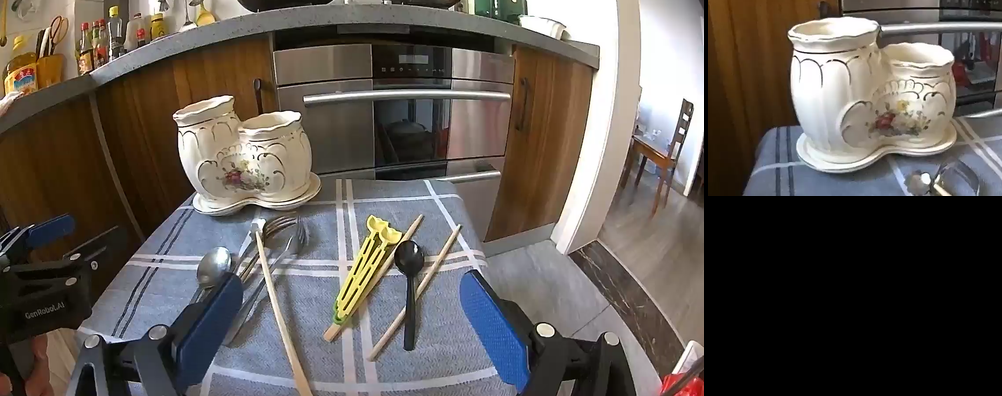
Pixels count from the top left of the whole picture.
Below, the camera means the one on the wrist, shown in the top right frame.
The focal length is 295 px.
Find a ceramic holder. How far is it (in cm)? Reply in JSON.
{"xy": [872, 91], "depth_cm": 26.4}
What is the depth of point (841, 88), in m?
0.253
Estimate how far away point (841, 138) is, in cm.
28.2
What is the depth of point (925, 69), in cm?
26.7
